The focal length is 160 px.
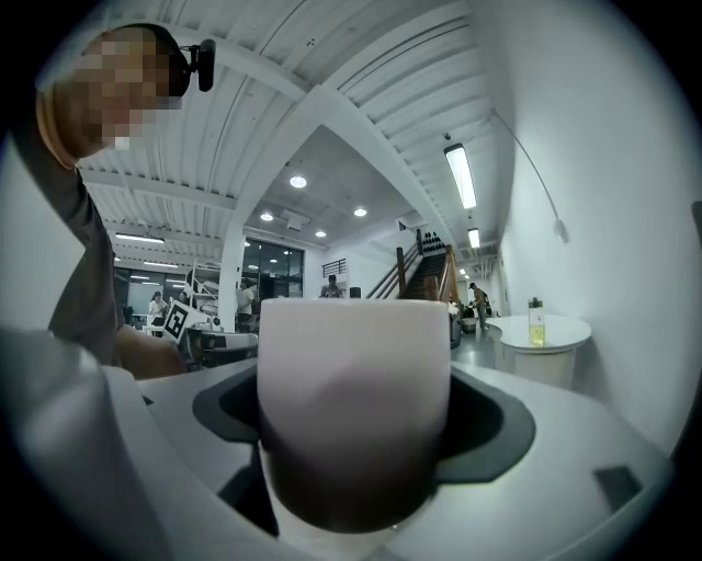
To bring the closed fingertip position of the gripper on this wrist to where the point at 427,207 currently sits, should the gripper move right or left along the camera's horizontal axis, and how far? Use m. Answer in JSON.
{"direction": "right", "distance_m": 1.144}

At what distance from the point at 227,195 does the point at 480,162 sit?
3.62 m

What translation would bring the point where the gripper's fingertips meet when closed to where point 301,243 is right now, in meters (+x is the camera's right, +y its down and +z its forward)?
(-2.893, -2.000, 8.596)

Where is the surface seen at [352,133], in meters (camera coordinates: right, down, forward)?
(-0.013, -1.253, 1.144)

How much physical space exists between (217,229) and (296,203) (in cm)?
401.5

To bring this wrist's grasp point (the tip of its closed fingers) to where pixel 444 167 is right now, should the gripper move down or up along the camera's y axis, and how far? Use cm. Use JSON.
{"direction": "up", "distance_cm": 149.4}

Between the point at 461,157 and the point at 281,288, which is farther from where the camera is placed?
the point at 281,288

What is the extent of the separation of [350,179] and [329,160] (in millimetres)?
1055

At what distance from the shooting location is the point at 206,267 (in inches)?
95.74

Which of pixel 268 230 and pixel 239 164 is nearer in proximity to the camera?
pixel 239 164

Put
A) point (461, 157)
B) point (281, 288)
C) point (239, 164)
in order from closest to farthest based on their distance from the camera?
point (461, 157), point (239, 164), point (281, 288)

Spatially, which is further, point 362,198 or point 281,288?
point 281,288

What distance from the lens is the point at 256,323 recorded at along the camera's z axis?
2.90m

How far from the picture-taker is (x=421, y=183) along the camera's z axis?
2088 millimetres

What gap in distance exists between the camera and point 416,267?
569.7 centimetres

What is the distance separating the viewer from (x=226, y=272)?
2.34 meters

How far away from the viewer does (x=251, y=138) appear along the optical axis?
124.3 centimetres

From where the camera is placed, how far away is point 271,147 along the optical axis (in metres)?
1.21

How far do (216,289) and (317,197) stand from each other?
17.058 feet

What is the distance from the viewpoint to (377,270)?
396.7cm

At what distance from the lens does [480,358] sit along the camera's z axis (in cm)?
212.6

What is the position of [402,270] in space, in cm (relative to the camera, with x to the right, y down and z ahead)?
(138.3, -26.8, 467.9)

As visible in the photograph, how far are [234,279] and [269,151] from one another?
2068 millimetres

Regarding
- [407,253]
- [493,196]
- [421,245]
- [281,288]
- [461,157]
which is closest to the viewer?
[461,157]

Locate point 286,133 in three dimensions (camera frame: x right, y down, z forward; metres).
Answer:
(-0.578, -1.258, 1.087)

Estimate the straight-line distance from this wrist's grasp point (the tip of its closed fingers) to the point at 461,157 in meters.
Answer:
1.89

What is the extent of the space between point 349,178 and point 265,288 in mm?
6152
